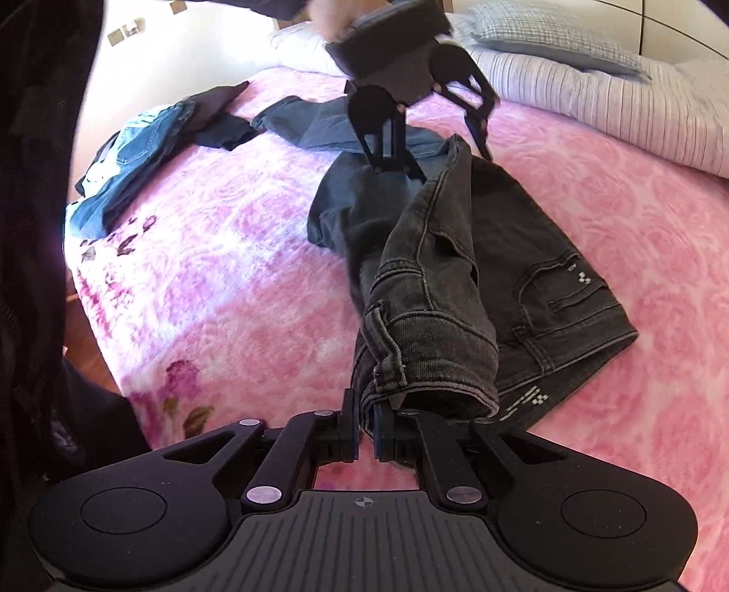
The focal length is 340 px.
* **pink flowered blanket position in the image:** (227,283)
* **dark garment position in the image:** (218,119)
